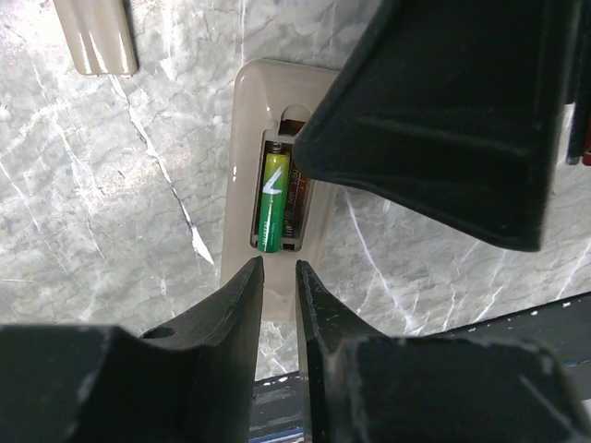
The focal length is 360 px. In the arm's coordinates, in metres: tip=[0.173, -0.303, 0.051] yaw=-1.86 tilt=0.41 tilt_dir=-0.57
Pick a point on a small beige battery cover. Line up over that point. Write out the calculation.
Small beige battery cover: pixel (95, 27)
Spot straight below the gripper: (277, 248)
Offset right in the image ~ -0.065 m
Offset up in the image ~ 0.087 m
Image right, in the arm's axes = (cos(yaw), sin(yaw)) = (cos(-1.86), sin(-1.86)) = (-0.285, -0.958)
Image up, in the arm's axes = (-sin(yaw), cos(yaw)) = (0.958, -0.285)
Move = offset right * image right + offset up * image up = -0.065 * (-0.285, -0.958) + 0.087 * (0.958, -0.285) = (0.102, 0.037) m
New position = tip + move = (0.173, -0.303) + (0.102, 0.037) = (0.275, -0.266) m
Distance to move = sqrt(0.102**2 + 0.037**2) = 0.109 m
Lined up before the move (within 0.02 m)? 0.109 >= 0.02, so no
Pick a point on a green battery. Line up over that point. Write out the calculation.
Green battery: pixel (275, 175)
Spot straight below the gripper: (277, 248)
Offset right in the image ~ 0.000 m
Offset up in the image ~ 0.033 m
Image right, in the arm's axes = (cos(yaw), sin(yaw)) = (cos(-1.86), sin(-1.86)) = (-0.285, -0.958)
Image up, in the arm's axes = (-sin(yaw), cos(yaw)) = (0.958, -0.285)
Move = offset right * image right + offset up * image up = 0.000 * (-0.285, -0.958) + 0.033 * (0.958, -0.285) = (0.032, -0.009) m
New position = tip + move = (0.173, -0.303) + (0.032, -0.009) = (0.205, -0.312) m
Distance to move = sqrt(0.032**2 + (-0.009)**2) = 0.033 m
Lined up before the move (within 0.02 m)? 0.033 >= 0.02, so no
